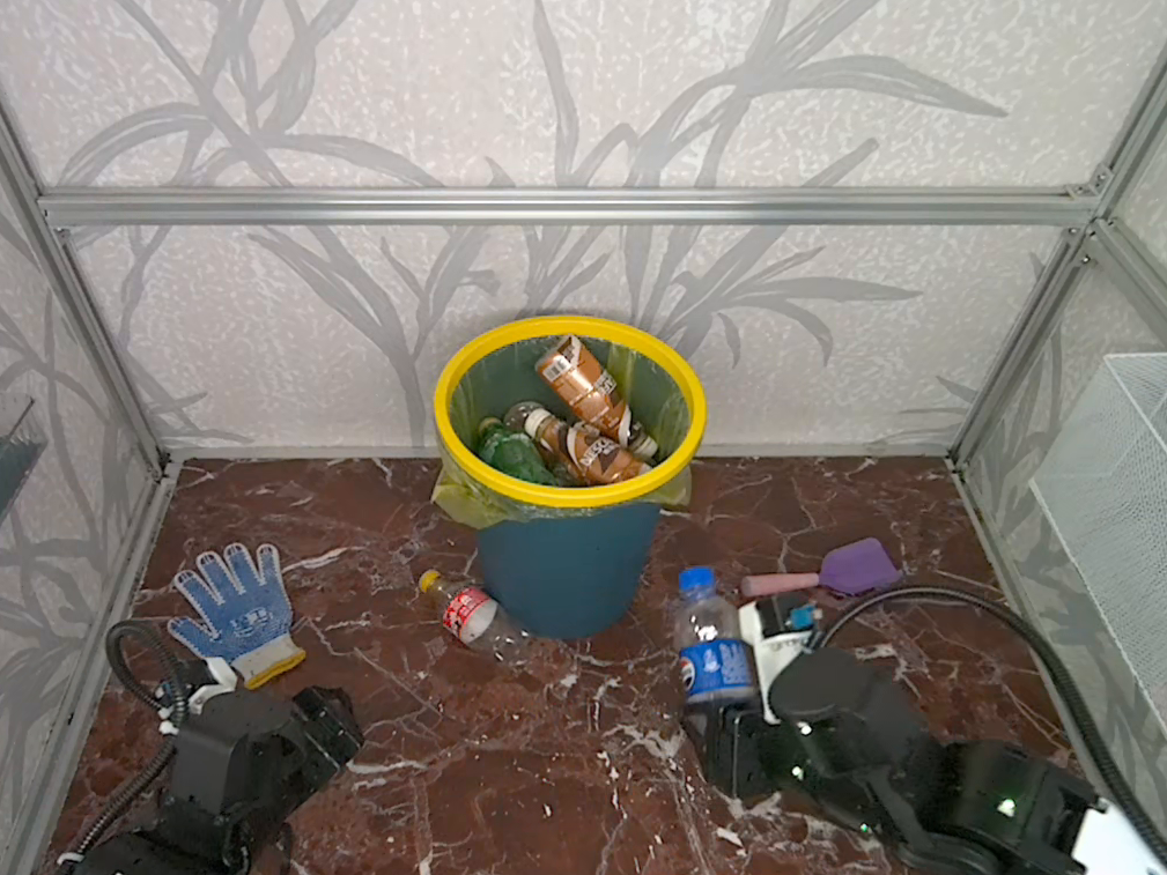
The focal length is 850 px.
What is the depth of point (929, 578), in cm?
109.9
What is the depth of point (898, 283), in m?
1.085
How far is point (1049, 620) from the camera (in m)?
1.106
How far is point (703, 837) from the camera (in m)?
0.882
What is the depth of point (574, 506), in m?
0.797
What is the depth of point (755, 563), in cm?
112.8
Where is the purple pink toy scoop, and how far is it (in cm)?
(857, 566), 110.6 cm
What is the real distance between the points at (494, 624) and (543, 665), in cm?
7.9
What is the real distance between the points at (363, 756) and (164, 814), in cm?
40.4
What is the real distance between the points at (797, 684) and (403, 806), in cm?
51.7
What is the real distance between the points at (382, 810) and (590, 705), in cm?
25.9
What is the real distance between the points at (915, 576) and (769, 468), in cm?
24.7
